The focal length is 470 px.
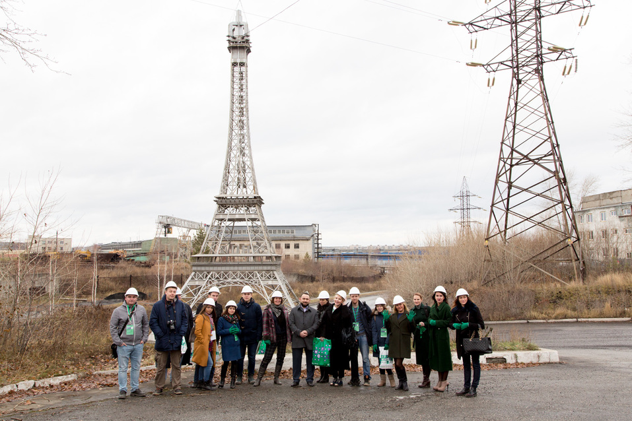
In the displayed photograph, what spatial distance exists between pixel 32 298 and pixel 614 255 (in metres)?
45.1

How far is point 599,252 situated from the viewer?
45.0 m

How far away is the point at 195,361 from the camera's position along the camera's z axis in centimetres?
904

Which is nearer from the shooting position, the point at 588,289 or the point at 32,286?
the point at 32,286

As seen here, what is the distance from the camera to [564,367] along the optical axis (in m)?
10.9

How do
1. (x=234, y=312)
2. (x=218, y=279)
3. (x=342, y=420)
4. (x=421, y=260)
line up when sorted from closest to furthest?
(x=342, y=420)
(x=234, y=312)
(x=421, y=260)
(x=218, y=279)

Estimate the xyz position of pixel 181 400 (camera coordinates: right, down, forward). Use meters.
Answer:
(-2.27, 3.23, 7.95)

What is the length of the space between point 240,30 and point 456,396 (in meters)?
50.9

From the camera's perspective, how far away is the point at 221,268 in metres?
46.8

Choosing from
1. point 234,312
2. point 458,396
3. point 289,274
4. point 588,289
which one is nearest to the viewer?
point 458,396

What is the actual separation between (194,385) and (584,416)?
6755 mm

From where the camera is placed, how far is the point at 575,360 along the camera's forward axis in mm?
12047

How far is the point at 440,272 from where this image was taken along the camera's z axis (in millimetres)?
34594

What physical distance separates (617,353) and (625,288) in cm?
1387

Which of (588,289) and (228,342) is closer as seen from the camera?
(228,342)

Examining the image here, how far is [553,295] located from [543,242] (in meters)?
13.0

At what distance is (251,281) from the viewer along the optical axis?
150 feet

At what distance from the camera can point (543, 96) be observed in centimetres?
2652

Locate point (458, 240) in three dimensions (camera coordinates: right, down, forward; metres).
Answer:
(11.71, 2.47, 38.50)

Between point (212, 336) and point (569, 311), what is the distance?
21873 millimetres

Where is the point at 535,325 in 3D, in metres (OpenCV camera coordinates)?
(10.78, 5.66, 23.05)

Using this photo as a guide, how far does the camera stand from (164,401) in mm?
7934
